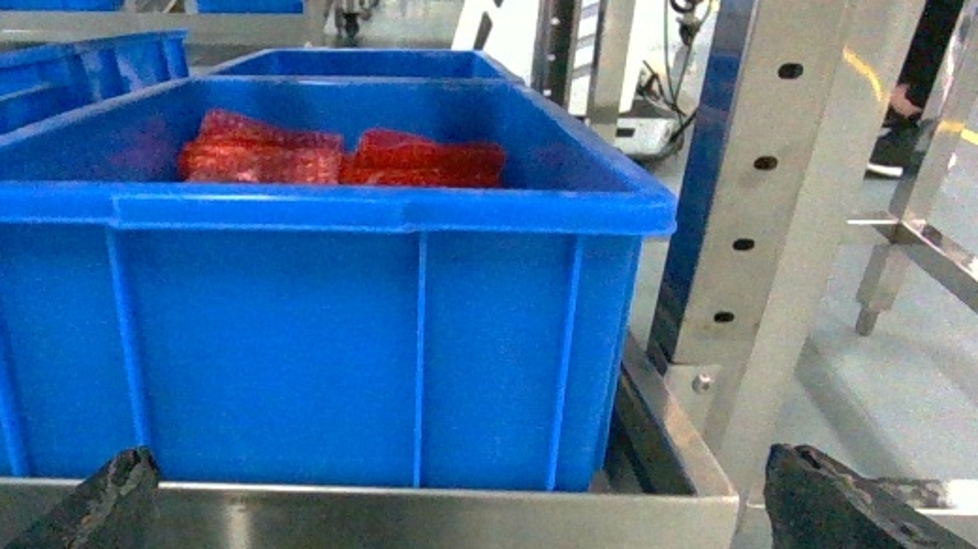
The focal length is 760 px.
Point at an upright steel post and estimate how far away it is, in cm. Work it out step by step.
Pixel: (751, 125)
Edges: (700, 111), (861, 167)
Apparent span = √((861 − 700)² + (167 − 111)²) = 170 px
Physical span ≈ 9.6 cm
Distance = focal length × physical span / apparent span = 760 × 9.6 / 170 = 42.9 cm
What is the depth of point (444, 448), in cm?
37.1
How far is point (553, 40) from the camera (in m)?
1.013
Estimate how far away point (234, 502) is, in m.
0.365
